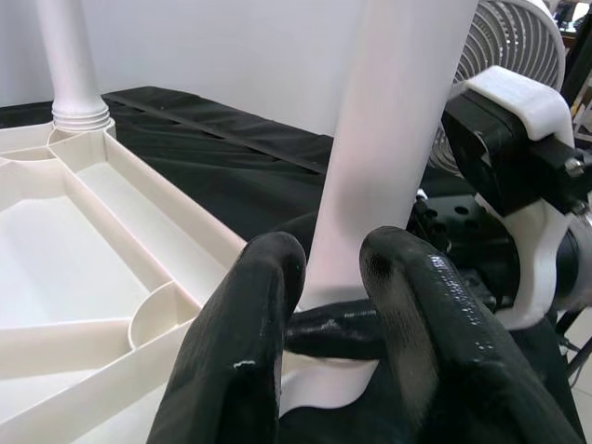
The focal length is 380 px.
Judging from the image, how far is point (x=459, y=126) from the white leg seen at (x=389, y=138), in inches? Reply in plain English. As the crow flies, point (x=459, y=126) to the white leg seen at (x=389, y=138) is 1.0 in.
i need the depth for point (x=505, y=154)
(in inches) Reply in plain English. From where the picture was taken, point (x=505, y=154) is about 5.0 in away.
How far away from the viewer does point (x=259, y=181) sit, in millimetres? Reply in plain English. Relative to the camera, point (x=259, y=181) sits at a depth of 377 mm.
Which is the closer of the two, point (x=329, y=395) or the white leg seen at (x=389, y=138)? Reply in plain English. For point (x=329, y=395) versus the white leg seen at (x=389, y=138), closer to the camera is the white leg seen at (x=389, y=138).
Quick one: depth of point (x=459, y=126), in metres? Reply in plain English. The distance from the camera to point (x=459, y=126) is 0.135 m.
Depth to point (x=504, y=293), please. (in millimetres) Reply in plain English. From the viewpoint of this photo, point (x=504, y=293) is 155 mm away.
